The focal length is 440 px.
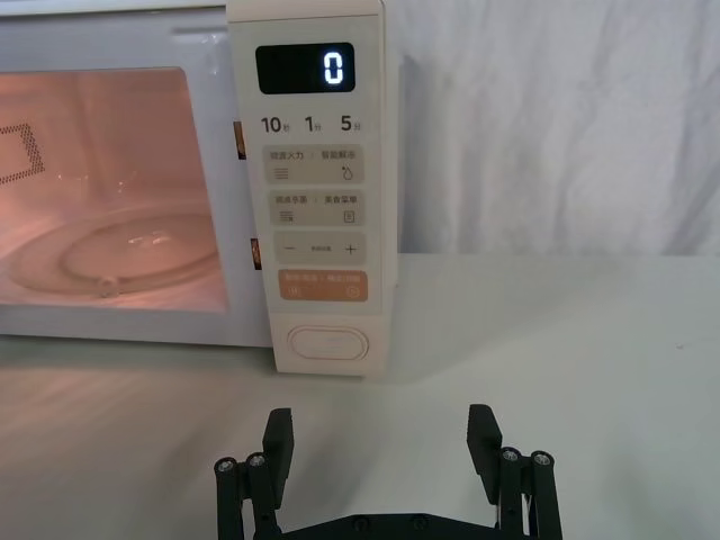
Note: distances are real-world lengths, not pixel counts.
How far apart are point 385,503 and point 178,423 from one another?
0.498 feet

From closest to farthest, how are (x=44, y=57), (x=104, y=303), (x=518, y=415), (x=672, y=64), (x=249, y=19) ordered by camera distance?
1. (x=249, y=19)
2. (x=44, y=57)
3. (x=518, y=415)
4. (x=104, y=303)
5. (x=672, y=64)

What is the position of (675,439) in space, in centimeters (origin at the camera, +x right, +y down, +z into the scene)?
(20.1, 10.6, 27.9)

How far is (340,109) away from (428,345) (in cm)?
21.2

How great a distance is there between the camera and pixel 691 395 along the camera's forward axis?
0.312 meters

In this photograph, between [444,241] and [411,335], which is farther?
[444,241]

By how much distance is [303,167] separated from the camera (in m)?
0.255

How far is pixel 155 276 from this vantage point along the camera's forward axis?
39.0 cm

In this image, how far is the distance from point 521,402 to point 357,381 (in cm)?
11.9

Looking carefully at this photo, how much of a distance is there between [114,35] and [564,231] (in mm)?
541

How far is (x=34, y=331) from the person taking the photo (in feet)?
1.194

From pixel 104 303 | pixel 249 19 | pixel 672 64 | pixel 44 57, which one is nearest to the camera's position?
pixel 249 19

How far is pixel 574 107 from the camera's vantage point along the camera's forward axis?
20.53 inches

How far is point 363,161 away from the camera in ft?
0.822

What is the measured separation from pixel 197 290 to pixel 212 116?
0.552 ft

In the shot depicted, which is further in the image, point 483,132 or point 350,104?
point 483,132

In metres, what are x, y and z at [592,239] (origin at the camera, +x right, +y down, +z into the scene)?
(0.309, -0.045, 0.584)

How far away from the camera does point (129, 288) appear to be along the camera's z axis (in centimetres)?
37.4

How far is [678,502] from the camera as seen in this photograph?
241 mm

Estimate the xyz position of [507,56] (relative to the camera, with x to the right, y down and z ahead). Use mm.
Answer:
(172, -250, 509)

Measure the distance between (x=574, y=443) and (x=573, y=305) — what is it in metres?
0.177

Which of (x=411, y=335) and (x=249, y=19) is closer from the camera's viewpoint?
(x=249, y=19)

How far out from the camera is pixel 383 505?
245mm
